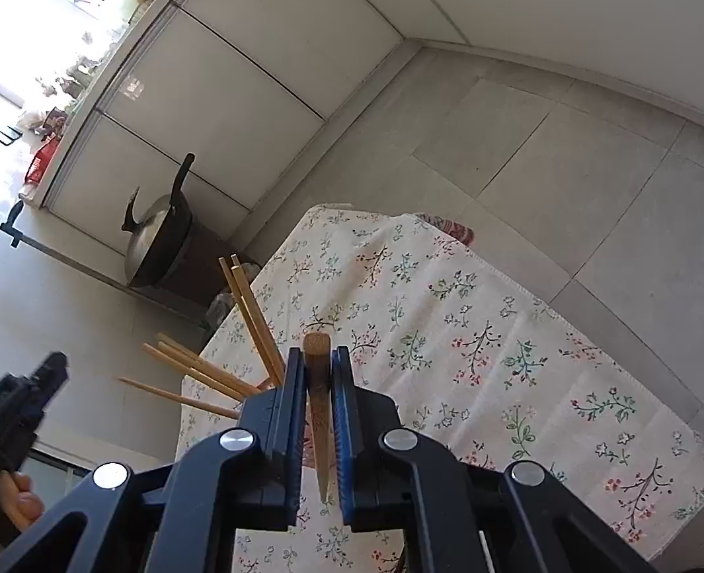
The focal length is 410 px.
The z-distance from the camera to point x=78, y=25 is 120 cm.
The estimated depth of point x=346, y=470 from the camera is 8 cm.
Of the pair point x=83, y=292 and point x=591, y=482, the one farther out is point x=83, y=292.
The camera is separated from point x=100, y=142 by 105 cm.
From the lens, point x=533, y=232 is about 67 cm away.
